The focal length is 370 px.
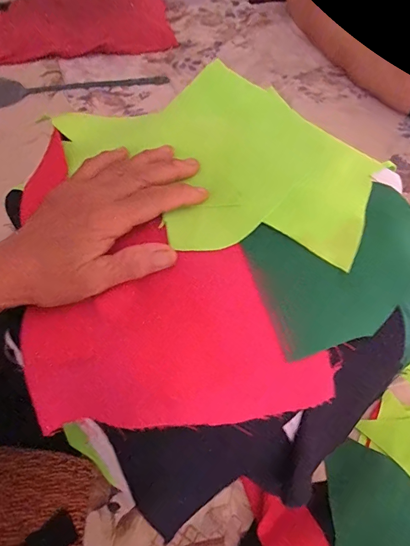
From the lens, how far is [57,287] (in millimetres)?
234

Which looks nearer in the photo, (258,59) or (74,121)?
(74,121)

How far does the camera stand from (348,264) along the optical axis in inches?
9.70

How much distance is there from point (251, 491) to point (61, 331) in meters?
0.344

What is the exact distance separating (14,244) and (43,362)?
0.275ft

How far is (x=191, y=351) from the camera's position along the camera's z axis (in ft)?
0.783

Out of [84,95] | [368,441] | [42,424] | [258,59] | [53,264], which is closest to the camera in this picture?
[53,264]

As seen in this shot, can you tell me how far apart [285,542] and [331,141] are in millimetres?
437

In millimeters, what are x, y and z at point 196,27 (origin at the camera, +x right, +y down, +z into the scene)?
(-23, -715, 1073)

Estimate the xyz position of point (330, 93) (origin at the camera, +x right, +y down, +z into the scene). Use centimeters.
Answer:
(33.6, -48.0, 98.3)

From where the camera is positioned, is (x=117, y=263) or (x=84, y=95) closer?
(x=117, y=263)

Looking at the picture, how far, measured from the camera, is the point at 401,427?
0.468 metres

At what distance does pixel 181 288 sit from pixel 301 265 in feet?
0.270

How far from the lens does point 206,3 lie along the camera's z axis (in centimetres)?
121.0

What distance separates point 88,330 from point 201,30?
43.36 inches

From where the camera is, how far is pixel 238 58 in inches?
41.97

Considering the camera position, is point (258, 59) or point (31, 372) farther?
point (258, 59)

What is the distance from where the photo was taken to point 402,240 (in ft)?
0.903

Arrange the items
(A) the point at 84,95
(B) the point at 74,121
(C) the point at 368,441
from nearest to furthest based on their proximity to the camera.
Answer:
1. (B) the point at 74,121
2. (C) the point at 368,441
3. (A) the point at 84,95

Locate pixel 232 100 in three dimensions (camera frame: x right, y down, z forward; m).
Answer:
(0.027, -0.170, 0.363)

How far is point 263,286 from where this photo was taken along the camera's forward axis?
24.2 cm

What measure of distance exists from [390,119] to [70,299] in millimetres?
930

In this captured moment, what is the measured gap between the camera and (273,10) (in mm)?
1156
